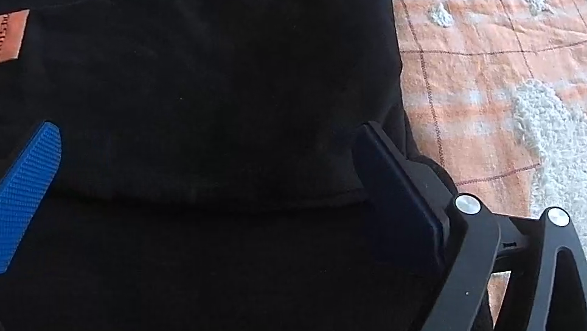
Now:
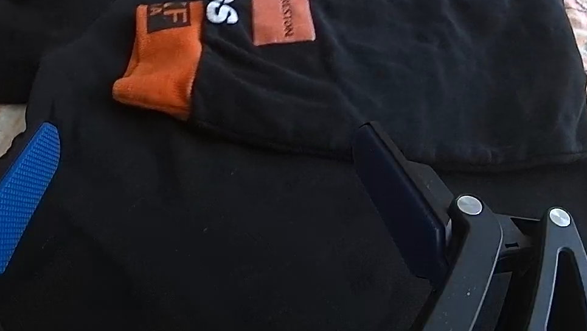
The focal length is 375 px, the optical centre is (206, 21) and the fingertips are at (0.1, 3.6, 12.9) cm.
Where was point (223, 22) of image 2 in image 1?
out of view
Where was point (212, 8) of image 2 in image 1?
out of view
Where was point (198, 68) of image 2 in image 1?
out of view
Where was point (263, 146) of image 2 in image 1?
out of view
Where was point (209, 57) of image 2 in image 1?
out of view
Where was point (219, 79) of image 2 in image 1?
out of view
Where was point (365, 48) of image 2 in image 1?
[66, 61]
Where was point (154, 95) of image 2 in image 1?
out of view
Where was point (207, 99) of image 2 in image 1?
out of view
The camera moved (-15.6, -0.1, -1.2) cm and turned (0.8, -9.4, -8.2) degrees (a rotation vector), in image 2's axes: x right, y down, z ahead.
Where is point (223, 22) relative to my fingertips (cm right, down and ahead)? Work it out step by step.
In image 1: out of view, so can't triangulate
Estimated depth ≈ 25.5 cm
Right of the camera = (x - centre x) · depth / focal length = (223 - 206) · 25.5 / 375 = 1.2 cm
Down from the camera = (y - centre y) · depth / focal length = (22 - 21) · 25.5 / 375 = 0.1 cm
Offset = (right, down, depth) - fingertips = (1.2, 0.1, 25.5) - (0.1, 3.6, 12.9) = (1.1, -3.5, 12.6) cm
Between the fingers? no
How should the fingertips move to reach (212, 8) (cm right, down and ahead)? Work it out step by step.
In image 1: out of view, so can't triangulate
Estimated depth ≈ 26.0 cm
Right of the camera = (x - centre x) · depth / focal length = (212 - 206) · 26.0 / 375 = 0.4 cm
Down from the camera = (y - centre y) · depth / focal length = (8 - 21) · 26.0 / 375 = -0.9 cm
Offset = (right, down, depth) - fingertips = (0.4, -0.9, 26.0) - (0.1, 3.6, 12.9) = (0.3, -4.5, 13.1) cm
Between the fingers? no
